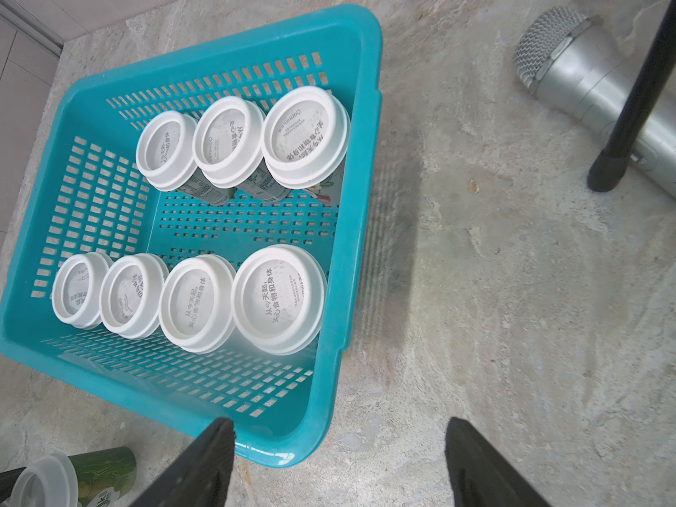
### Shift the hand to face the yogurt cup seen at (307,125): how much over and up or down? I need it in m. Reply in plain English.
Just 0.03 m left and 0.08 m up.

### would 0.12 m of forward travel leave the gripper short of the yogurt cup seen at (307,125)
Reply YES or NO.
YES

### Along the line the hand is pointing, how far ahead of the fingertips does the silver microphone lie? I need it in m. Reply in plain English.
Approximately 0.17 m.

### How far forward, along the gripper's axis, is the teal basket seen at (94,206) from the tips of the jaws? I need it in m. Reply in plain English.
I'd say 0.26 m.

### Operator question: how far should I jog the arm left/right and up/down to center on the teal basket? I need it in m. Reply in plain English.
Move 0.29 m left and 0.00 m up.

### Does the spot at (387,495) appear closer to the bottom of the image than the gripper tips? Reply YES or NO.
YES.

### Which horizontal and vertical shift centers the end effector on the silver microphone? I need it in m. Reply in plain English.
Approximately 0.15 m right and 0.11 m up.

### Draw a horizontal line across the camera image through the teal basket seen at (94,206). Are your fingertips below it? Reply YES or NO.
YES.

